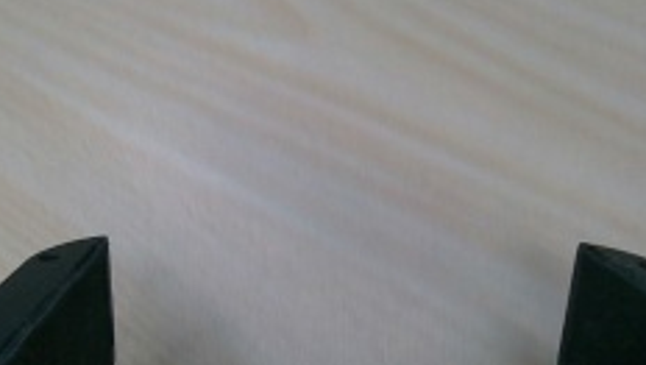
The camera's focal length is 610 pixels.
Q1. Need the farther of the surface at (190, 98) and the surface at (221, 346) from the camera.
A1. The surface at (190, 98) is more distant.

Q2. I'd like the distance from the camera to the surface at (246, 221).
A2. The depth is 12.3 centimeters.

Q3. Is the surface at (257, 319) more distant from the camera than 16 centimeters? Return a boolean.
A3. false

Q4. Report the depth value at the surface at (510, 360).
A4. Maybe 10.8 centimeters.

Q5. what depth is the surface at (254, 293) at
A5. Approximately 11.4 centimeters.

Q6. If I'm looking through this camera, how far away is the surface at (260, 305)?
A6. Maybe 11.2 centimeters.

